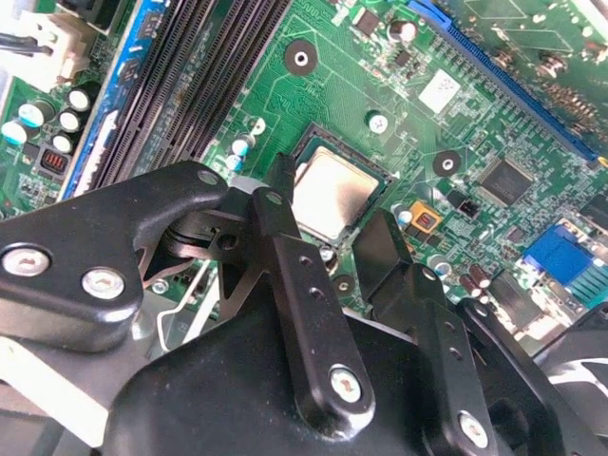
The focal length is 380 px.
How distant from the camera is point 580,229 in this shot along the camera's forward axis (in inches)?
7.10

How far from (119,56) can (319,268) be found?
7.7 centimetres

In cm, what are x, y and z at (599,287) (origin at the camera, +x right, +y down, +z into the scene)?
(13.0, 2.7, 16.3)

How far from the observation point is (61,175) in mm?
140

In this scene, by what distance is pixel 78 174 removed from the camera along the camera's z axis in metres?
0.121

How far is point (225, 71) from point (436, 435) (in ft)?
0.403

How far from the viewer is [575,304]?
0.170 metres

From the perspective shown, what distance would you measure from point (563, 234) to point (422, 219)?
7.3cm

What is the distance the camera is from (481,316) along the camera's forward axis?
4.57 inches

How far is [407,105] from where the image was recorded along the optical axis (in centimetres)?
14.6

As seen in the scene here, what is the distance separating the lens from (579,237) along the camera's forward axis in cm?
18.1

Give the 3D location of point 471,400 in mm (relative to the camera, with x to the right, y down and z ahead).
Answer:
(34, 36, 76)

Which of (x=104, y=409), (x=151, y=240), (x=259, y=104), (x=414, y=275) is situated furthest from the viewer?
(x=259, y=104)

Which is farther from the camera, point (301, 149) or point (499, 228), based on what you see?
point (499, 228)

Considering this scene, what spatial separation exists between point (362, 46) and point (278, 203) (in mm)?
69

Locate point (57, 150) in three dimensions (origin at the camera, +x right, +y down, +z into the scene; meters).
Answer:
(-0.089, -0.027, 0.135)

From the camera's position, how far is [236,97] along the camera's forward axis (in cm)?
13.6

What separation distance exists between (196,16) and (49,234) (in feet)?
0.294

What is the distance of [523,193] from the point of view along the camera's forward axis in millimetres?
170

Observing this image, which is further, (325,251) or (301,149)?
(325,251)

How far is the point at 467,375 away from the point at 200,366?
0.058 m

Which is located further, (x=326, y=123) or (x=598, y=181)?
(x=598, y=181)

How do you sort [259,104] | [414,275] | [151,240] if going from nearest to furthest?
[151,240] < [414,275] < [259,104]
